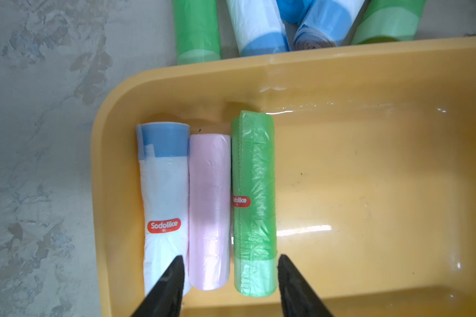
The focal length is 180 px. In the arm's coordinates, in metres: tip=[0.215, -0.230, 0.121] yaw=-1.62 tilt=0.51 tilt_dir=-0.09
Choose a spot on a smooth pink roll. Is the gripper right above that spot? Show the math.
Smooth pink roll: at (209, 212)
Where the gripper would land: (230, 221)
Gap right in the image ~ -0.018 m
Gap up in the image ~ 0.007 m
Image right, in the arm's axes = (cos(yaw), sin(yaw)) = (cos(-1.62), sin(-1.62)) = (-0.049, -0.999)
Image up, in the arm's axes = (-sin(yaw), cos(yaw)) = (0.999, -0.049)
Move = gap right * image right + gap up * image up = -0.018 * (-0.049, -0.999) + 0.007 * (0.999, -0.049) = (0.008, 0.018) m
Target = tip + move = (0.215, -0.230) + (0.008, 0.018) = (0.223, -0.212) m
Length of the move = sqrt(0.008**2 + 0.018**2) = 0.01970 m
Lined up (within 0.02 m)? 0.01970 < 0.02, so yes
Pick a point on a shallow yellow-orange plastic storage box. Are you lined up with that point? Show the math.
Shallow yellow-orange plastic storage box: at (101, 199)
Where the gripper would land: (230, 221)
Gap right in the image ~ -0.091 m
Gap up in the image ~ 0.025 m
Image right, in the arm's axes = (cos(yaw), sin(yaw)) = (cos(-1.62), sin(-1.62)) = (-0.049, -0.999)
Image up, in the arm's axes = (-sin(yaw), cos(yaw)) = (0.999, -0.049)
Move = gap right * image right + gap up * image up = -0.091 * (-0.049, -0.999) + 0.025 * (0.999, -0.049) = (0.029, 0.090) m
Target = tip + move = (0.215, -0.230) + (0.029, 0.090) = (0.244, -0.140) m
Length of the move = sqrt(0.029**2 + 0.090**2) = 0.095 m
Lined up (within 0.02 m)? 0.095 >= 0.02, so no
